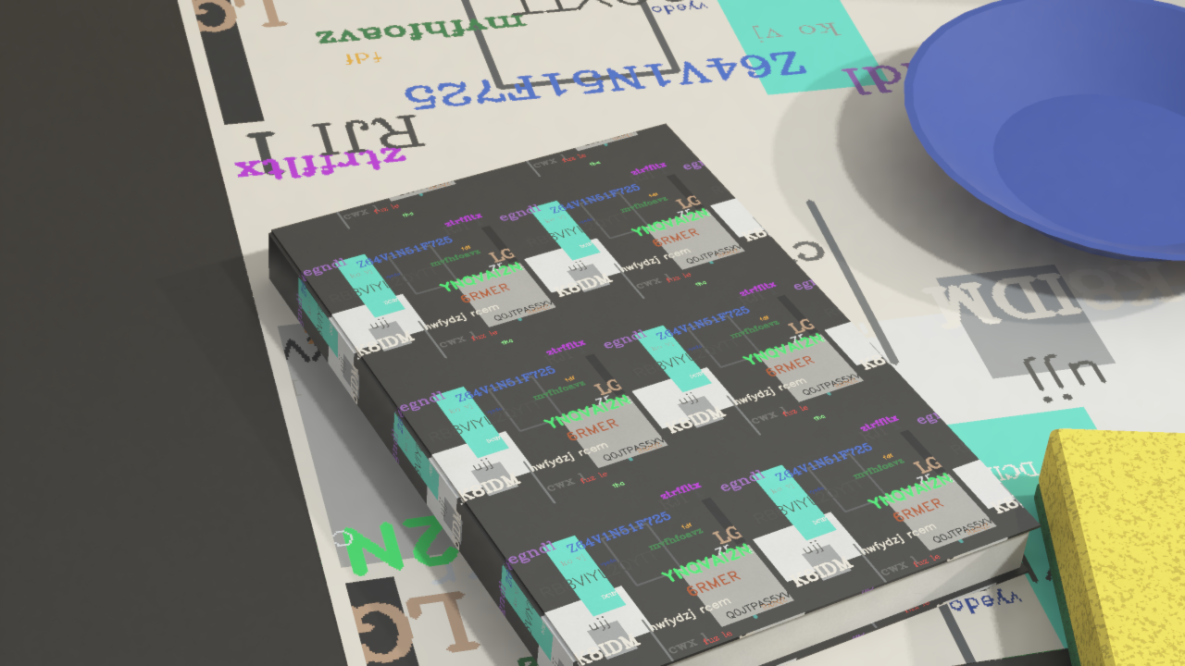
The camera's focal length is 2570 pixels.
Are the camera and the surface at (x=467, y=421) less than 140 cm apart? Yes
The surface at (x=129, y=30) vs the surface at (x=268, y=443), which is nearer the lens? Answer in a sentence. The surface at (x=268, y=443) is in front.
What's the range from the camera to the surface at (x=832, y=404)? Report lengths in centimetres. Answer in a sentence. I'd estimate 73 cm.
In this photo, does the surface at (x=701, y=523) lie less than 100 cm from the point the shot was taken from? Yes
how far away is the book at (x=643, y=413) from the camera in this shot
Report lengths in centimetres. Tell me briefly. Close to 72 cm.
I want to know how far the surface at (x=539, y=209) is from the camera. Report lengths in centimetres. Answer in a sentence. Its depth is about 78 cm.
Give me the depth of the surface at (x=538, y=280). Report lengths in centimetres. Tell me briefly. 76 cm.
